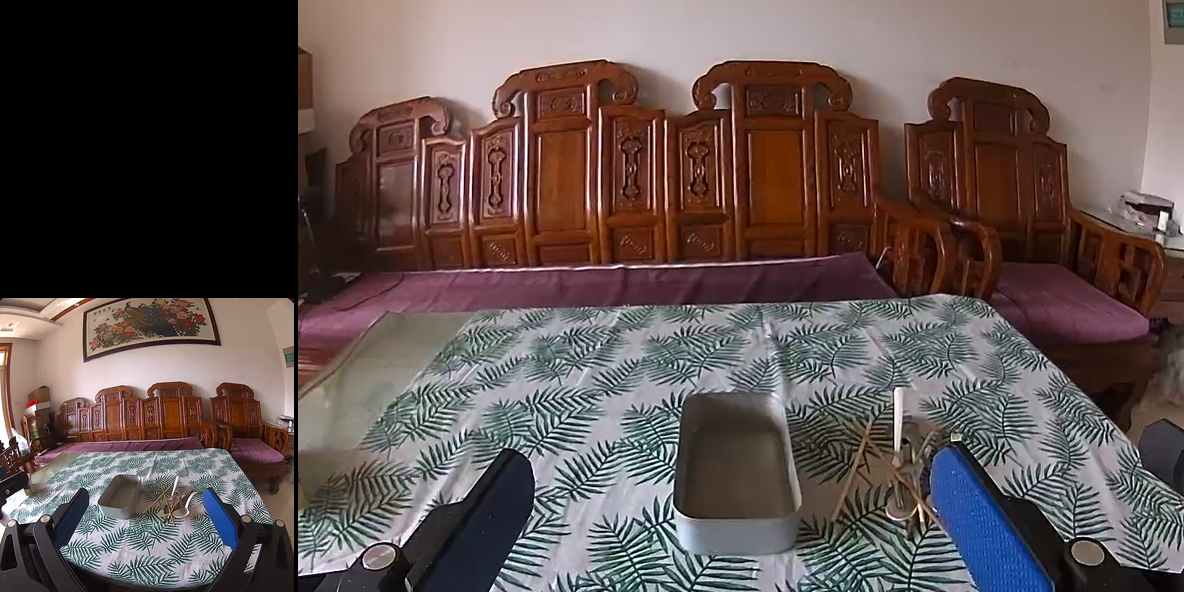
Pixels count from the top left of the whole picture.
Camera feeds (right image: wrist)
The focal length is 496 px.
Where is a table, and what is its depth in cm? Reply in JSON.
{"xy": [333, 408], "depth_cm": 60.8}
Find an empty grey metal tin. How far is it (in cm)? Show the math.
Pixel: (739, 476)
Endpoints: (675, 475), (798, 475)
Span in pixels = 798 − 675 = 123 px
Real span ≈ 13.6 cm
Depth = focal length × real span ÷ span in pixels = 496 × 13.6 ÷ 123 = 54.8 cm
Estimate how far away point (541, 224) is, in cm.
156.5
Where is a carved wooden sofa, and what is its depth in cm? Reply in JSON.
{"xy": [654, 198], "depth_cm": 155.9}
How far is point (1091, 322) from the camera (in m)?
1.104
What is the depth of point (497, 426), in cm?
61.1
